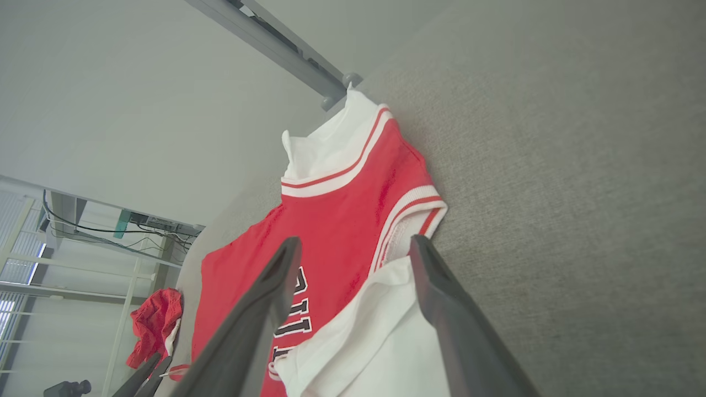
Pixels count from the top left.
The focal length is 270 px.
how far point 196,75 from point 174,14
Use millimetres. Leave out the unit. 119
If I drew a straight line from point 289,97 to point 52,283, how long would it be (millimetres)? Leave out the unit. 2450
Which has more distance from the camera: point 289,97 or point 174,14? point 289,97
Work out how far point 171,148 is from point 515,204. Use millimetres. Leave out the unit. 859
